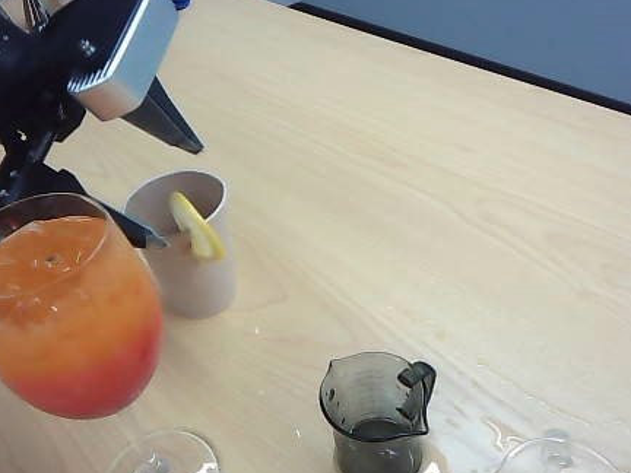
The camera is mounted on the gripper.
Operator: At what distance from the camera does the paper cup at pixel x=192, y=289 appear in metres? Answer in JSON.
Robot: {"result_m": 0.478}
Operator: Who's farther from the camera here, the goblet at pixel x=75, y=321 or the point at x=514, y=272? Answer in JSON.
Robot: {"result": "point at x=514, y=272"}
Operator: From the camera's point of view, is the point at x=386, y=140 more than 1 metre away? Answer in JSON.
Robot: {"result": false}
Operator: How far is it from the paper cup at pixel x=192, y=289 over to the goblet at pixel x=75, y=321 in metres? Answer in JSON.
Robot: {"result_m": 0.213}
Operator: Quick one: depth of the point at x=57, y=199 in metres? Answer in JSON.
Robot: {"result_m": 0.299}
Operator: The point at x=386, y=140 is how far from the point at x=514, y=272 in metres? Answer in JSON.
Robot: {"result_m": 0.210}
